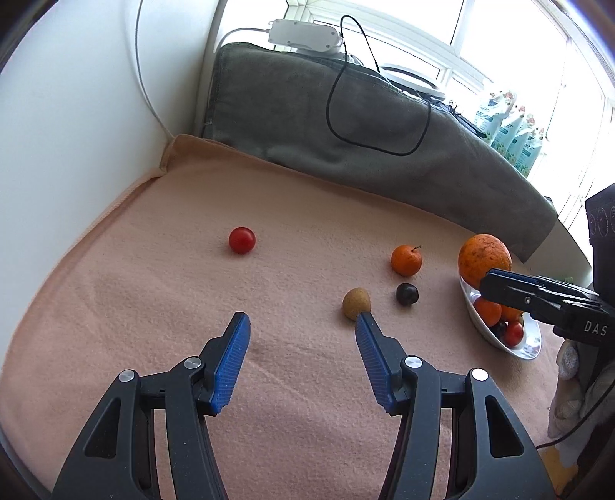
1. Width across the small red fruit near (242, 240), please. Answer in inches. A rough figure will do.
approx. 1 in
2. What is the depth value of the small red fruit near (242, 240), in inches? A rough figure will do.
approx. 8 in
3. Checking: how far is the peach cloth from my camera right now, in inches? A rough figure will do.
approx. 6 in
